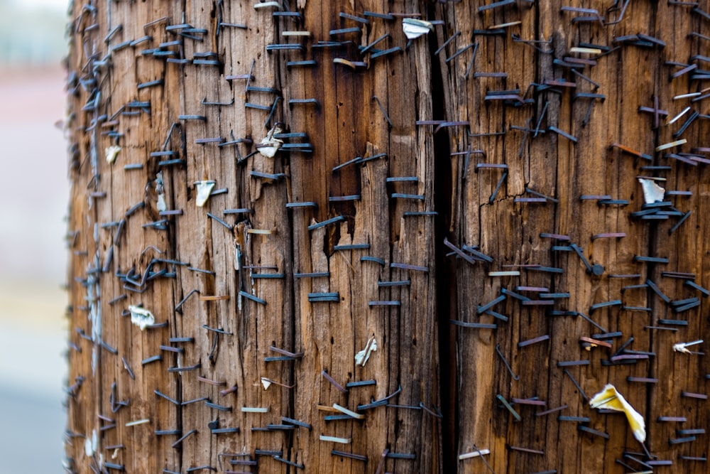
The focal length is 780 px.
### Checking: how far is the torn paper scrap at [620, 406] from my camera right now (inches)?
Somewhere near 12.1 inches.

